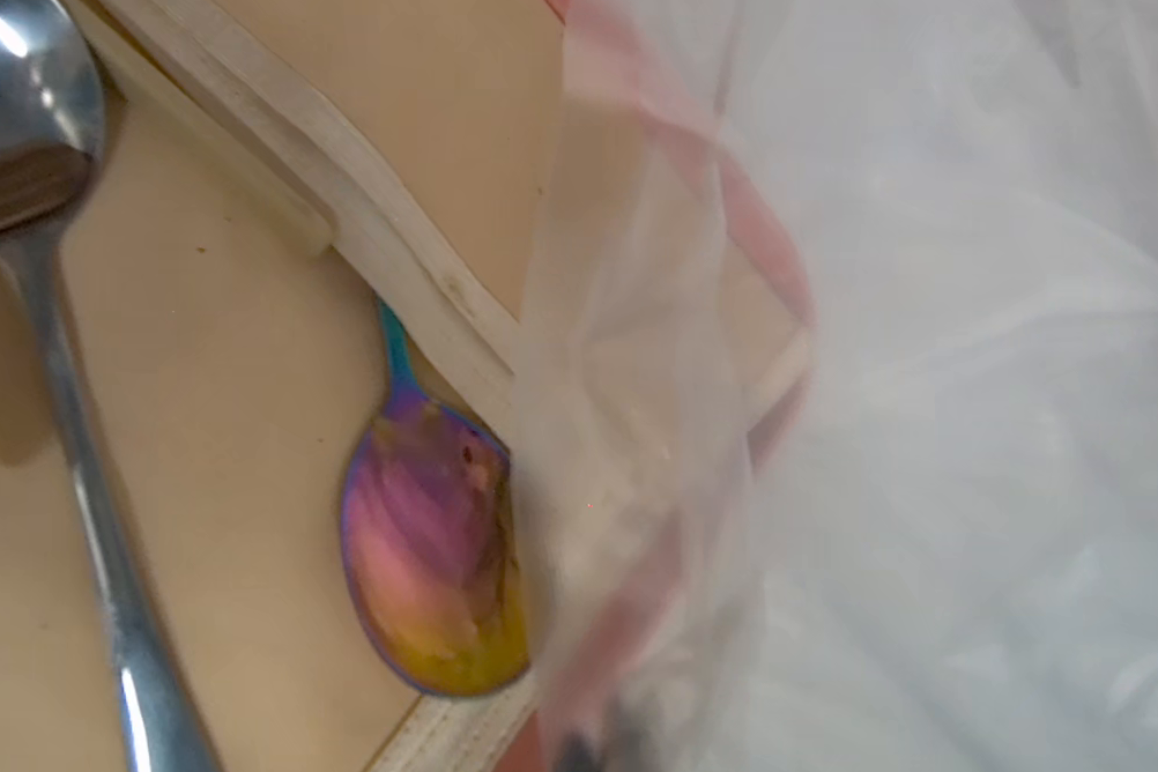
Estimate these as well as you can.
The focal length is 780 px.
Which way would a fan aimed from the iridescent spoon @ (442, 559) at the steel spoon @ (68, 427) push the air, left or right as seen by the camera?
Answer: left
A sideways reach starts at the steel spoon @ (68, 427) and ends at the iridescent spoon @ (442, 559). Which image direction is that, left or right?
Answer: right
